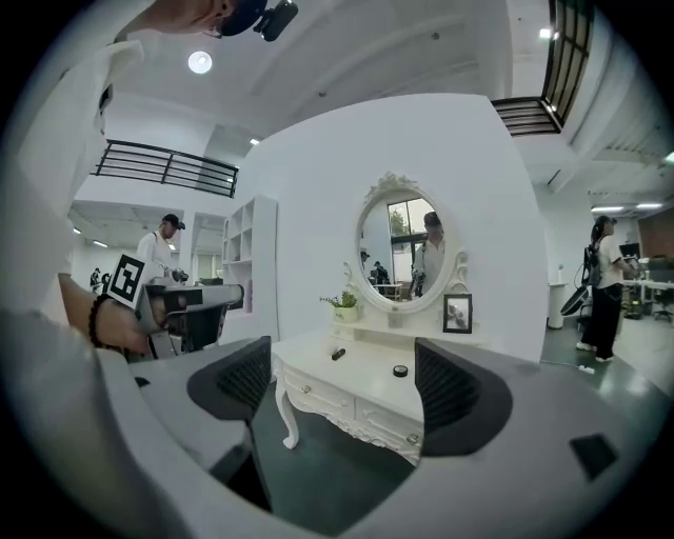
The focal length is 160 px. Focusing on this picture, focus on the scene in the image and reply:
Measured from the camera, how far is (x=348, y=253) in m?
0.970

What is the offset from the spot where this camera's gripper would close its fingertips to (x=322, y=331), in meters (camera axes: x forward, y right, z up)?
(0.820, -0.096, -0.350)

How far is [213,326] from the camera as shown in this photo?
19.1cm

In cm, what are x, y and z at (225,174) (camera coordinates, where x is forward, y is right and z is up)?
(298.5, -268.9, 215.3)

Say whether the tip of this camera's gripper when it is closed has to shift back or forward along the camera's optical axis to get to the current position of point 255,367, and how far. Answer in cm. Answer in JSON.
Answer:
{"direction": "back", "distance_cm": 4.1}

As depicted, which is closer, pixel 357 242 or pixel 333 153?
pixel 357 242

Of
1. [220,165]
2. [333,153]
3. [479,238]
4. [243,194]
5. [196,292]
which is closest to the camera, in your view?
[196,292]

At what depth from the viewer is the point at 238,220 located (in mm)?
1727

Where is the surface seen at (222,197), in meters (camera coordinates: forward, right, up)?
(2.852, -2.544, 1.477)

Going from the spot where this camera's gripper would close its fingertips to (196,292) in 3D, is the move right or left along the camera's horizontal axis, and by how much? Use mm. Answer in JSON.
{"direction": "left", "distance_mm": 172}

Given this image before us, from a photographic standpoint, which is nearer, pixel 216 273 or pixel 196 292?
pixel 196 292

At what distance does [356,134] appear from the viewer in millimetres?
948

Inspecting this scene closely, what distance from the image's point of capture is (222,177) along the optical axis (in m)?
2.991

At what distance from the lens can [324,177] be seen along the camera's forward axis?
113.0 cm

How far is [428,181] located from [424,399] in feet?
2.836

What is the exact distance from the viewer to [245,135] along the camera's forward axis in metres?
2.958

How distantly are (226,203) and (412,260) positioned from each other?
3792 mm

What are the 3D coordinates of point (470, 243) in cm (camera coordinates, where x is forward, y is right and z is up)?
(56.2, 55.4, 9.1)

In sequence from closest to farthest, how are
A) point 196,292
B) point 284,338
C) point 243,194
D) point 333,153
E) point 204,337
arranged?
point 196,292 → point 204,337 → point 333,153 → point 284,338 → point 243,194

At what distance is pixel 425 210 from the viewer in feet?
2.260

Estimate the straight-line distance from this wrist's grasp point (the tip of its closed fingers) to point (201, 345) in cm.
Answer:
22.5

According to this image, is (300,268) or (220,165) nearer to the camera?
(300,268)

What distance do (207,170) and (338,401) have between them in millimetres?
4576

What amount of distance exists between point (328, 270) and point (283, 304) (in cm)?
69.9

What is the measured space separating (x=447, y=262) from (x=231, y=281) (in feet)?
7.029

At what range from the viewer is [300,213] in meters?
1.321

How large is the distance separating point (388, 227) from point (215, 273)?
3679mm
